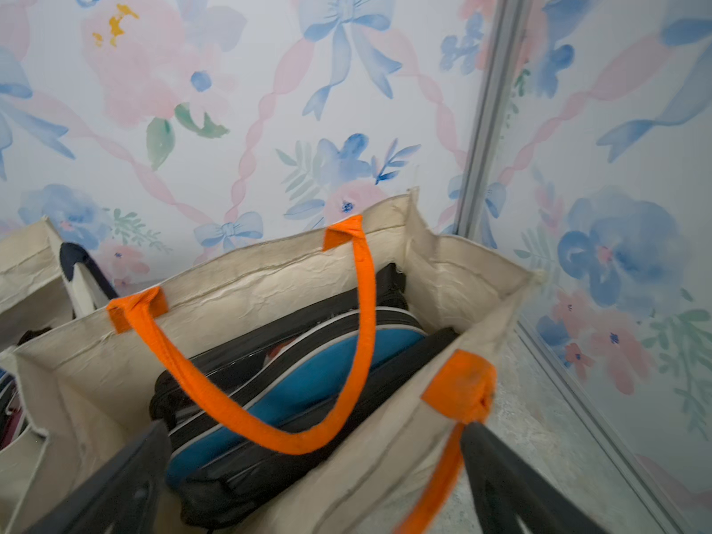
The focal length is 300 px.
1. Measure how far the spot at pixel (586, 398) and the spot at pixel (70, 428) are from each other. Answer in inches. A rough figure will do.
They're about 24 in apart.
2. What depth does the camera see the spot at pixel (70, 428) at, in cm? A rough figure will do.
The depth is 20 cm.
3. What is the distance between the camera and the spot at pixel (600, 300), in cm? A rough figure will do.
Roughly 44 cm from the viewpoint.
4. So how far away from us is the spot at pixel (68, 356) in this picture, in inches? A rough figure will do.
9 in, roughly.
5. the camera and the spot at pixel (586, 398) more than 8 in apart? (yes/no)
yes
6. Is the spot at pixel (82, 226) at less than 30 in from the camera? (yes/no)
yes
